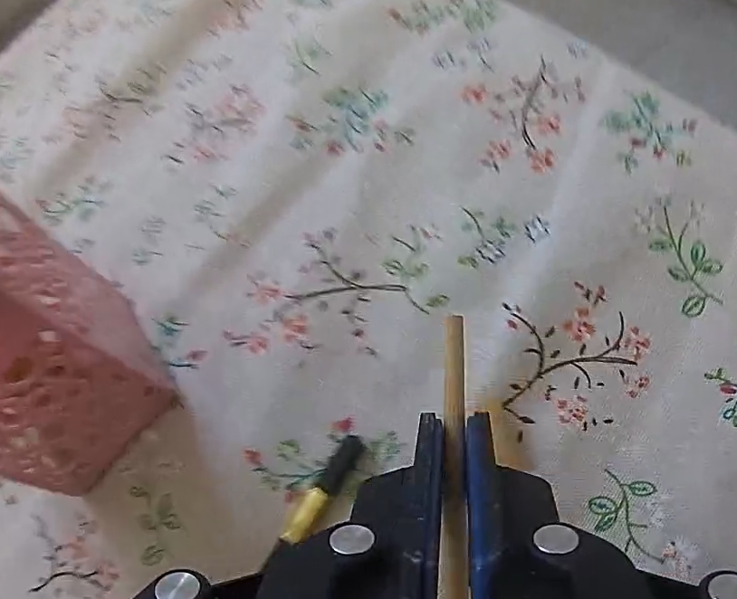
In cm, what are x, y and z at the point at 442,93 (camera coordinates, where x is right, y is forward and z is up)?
(3.0, 22.9, 8.9)

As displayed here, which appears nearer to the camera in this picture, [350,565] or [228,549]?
[350,565]

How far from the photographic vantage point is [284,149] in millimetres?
238

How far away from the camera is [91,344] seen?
16.1cm

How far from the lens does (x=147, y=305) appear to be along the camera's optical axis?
22.7 cm

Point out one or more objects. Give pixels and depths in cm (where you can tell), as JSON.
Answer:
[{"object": "yellow band", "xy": [319, 496]}, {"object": "pink holder", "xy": [15, 374], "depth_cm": 14.3}, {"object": "flowered cloth", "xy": [368, 138], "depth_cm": 22.8}, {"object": "chopstick", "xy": [454, 392], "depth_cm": 14.1}]

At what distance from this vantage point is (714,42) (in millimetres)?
516

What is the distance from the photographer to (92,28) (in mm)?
336

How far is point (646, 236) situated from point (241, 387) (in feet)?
0.51

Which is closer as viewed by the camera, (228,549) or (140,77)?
(228,549)

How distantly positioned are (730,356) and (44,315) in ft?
0.70

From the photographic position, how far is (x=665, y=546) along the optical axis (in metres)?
0.14

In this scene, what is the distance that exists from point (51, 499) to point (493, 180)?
0.754 ft

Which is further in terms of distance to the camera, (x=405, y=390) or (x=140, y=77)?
(x=140, y=77)

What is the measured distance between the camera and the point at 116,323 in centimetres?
19.6

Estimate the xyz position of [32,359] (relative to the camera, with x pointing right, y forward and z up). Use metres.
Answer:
(-0.102, 0.145, -0.018)

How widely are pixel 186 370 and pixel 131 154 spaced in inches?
5.17

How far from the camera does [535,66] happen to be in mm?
223
